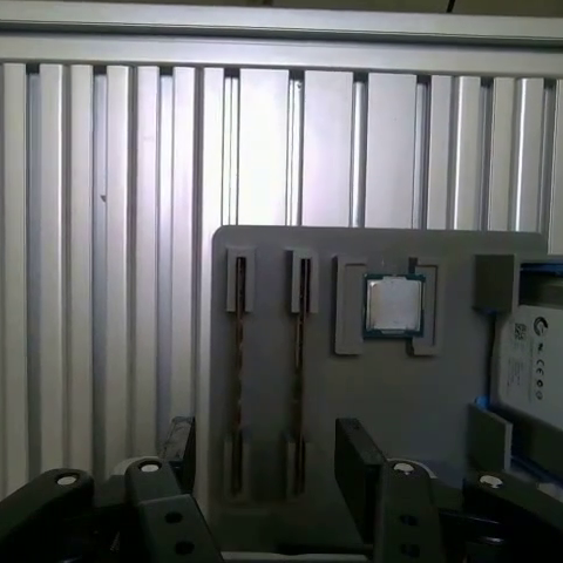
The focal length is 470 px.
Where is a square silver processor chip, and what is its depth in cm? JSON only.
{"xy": [392, 296], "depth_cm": 26.8}
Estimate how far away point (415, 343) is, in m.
0.27
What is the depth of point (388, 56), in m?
0.28
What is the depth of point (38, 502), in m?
0.09
